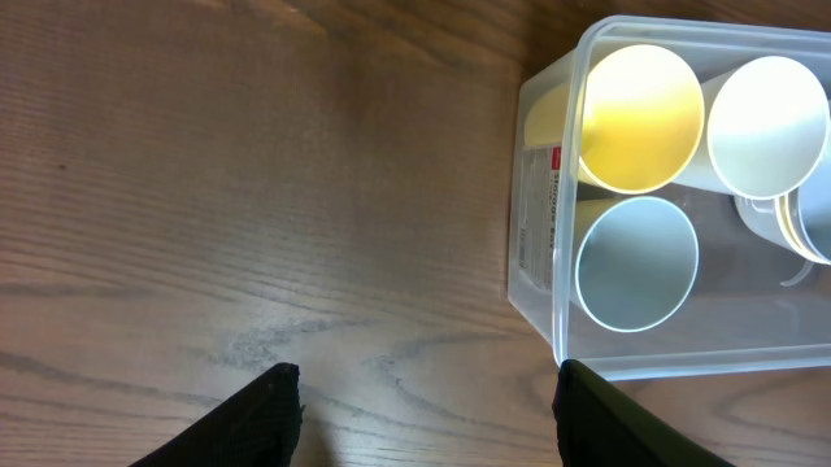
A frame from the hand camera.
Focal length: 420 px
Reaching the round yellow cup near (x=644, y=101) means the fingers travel 5 in to the right, 1 in up and 7 in forward.
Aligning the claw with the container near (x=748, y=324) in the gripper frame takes 11 in to the right and 6 in down.
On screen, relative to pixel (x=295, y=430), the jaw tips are higher.
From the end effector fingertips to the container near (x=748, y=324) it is 15 in.
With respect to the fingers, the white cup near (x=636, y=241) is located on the right.
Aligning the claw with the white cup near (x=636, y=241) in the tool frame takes 6 in to the right and 2 in down.
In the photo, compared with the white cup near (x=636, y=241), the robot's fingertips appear lower.
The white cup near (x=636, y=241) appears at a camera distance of 11 in.
